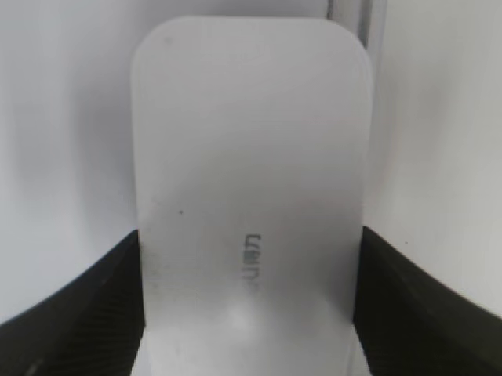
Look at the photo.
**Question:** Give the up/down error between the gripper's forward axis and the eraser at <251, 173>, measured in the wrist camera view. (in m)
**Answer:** up by 0.03

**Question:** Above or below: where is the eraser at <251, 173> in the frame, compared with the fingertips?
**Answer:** above

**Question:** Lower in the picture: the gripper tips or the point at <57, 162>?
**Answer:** the gripper tips

